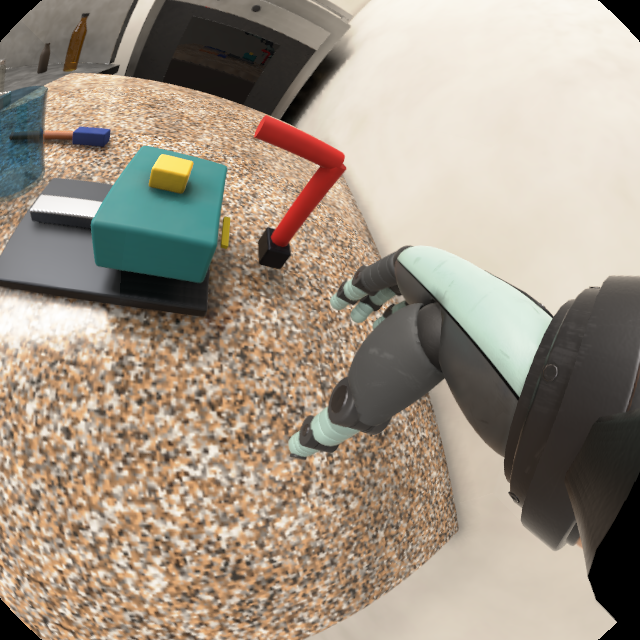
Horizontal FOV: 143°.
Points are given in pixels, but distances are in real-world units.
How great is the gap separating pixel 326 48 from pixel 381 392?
145.4cm

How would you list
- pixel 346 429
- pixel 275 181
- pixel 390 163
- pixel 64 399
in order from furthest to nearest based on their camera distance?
pixel 390 163 → pixel 275 181 → pixel 64 399 → pixel 346 429

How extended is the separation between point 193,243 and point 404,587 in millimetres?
724

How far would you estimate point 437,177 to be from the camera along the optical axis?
1.402 feet

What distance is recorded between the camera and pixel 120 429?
15.0 cm

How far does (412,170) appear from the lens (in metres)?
0.48

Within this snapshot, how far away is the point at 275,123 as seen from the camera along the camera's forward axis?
0.519 ft

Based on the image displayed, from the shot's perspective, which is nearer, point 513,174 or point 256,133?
point 256,133

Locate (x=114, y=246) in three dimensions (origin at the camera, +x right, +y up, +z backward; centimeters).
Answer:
(-16.3, 5.8, -15.1)

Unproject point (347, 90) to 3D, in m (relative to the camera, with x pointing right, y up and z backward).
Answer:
(0.113, 0.940, -0.745)

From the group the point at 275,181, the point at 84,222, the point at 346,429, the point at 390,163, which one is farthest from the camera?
the point at 390,163

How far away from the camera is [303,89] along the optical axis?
1.17 metres

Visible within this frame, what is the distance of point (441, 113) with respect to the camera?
40.8cm

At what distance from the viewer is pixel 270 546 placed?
16.5 cm

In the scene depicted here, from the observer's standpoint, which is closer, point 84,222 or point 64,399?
point 64,399

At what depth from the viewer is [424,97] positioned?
444 mm

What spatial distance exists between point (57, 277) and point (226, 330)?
0.627ft

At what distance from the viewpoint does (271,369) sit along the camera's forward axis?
0.867 ft

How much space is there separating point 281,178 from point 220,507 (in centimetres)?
55.4

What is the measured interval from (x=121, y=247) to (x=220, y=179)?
12.7 cm

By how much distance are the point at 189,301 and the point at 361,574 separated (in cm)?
35.5

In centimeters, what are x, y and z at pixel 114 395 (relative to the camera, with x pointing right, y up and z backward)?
(-17.3, -6.3, -15.9)
